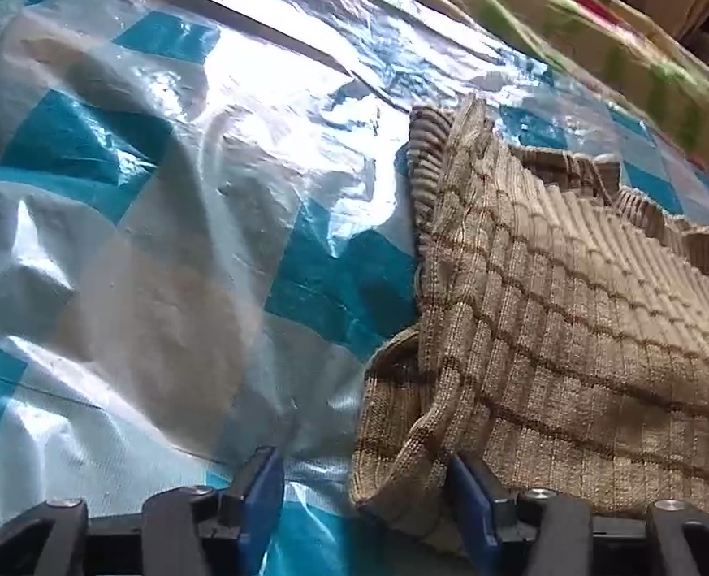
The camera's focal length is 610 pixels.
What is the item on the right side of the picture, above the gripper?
A ribbed, striped tan garment or cloth
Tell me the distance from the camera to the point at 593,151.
It's about 42 cm away.
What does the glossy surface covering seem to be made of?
Thin plastic
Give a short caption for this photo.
Folded knit fabric on a checked sheet
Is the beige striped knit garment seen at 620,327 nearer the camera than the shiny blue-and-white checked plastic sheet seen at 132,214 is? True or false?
false
